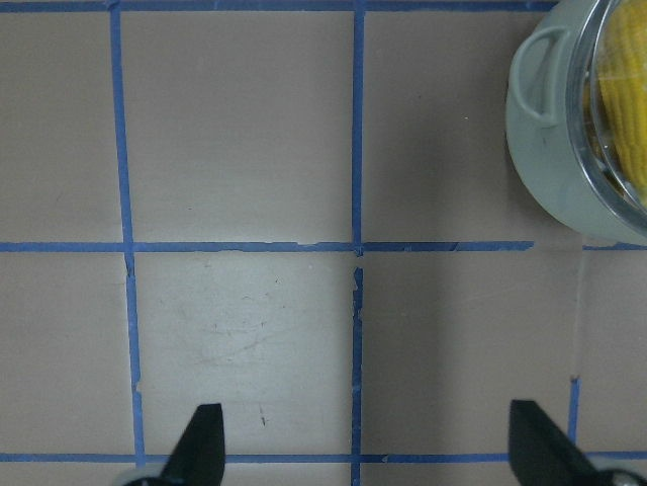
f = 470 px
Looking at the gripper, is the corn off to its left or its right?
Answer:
Right.
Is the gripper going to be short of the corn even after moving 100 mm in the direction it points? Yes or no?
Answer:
Yes.
